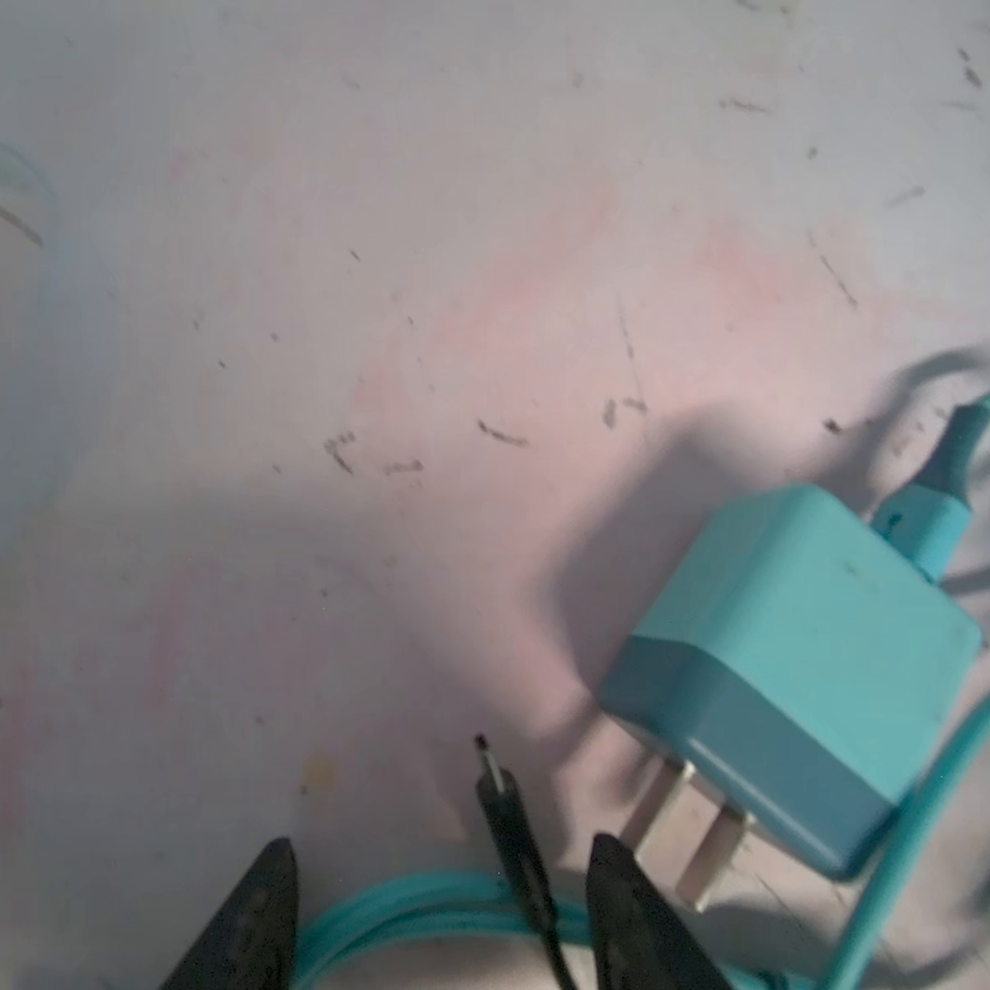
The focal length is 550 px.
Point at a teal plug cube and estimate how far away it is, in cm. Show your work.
Location: (799, 654)
Endpoints: (712, 796), (890, 546)
Size in the image = √((890 - 712)² + (796 - 546)²) = 307 px
Physical size ≈ 4.7 cm
Depth = focal length · physical size / size in the image = 550 · 4.7 / 307 = 8.4 cm
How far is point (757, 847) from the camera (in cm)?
10.8
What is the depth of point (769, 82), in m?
0.118
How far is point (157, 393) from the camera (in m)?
0.101
